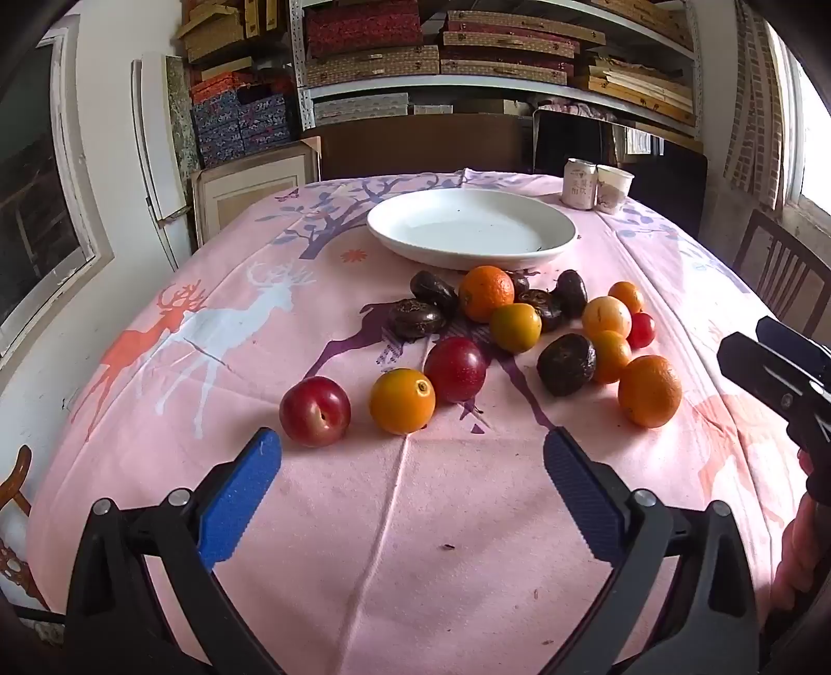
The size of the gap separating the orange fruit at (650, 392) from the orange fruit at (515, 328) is 6.5 cm.
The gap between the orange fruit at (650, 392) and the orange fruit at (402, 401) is 11.4 cm.
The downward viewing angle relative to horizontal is 40°.
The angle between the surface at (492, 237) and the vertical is 89°.
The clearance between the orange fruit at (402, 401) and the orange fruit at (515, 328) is 7.0 cm.
